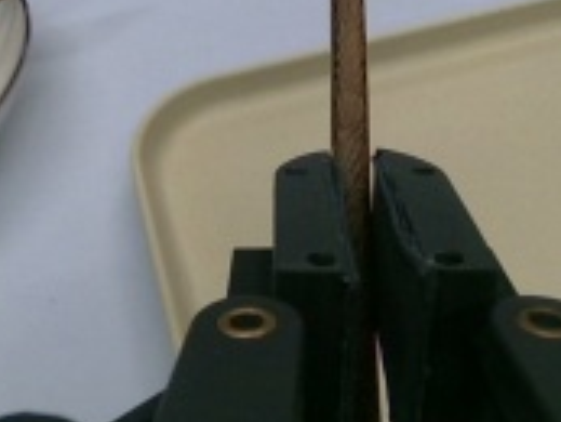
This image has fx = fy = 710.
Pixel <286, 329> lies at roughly 6.8 centimeters from the camera.
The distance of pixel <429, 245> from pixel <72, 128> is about 20.0 centimeters.
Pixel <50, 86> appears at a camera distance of 26.9 centimeters.
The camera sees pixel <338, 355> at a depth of 7.7 centimeters.
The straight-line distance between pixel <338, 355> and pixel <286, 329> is 1.2 centimeters.
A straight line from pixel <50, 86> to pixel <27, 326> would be 10.6 centimeters long.
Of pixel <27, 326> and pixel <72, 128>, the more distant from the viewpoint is pixel <72, 128>.
